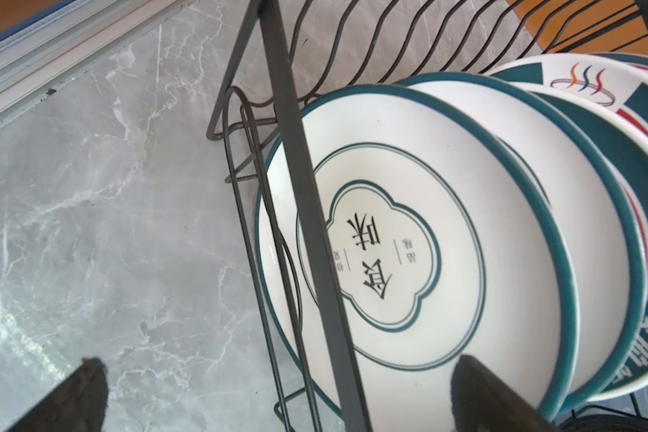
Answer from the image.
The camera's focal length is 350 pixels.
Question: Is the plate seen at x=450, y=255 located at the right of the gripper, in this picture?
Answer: Yes

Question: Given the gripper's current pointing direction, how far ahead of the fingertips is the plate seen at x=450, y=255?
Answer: 6.6 centimeters

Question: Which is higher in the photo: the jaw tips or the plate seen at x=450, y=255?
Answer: The plate seen at x=450, y=255

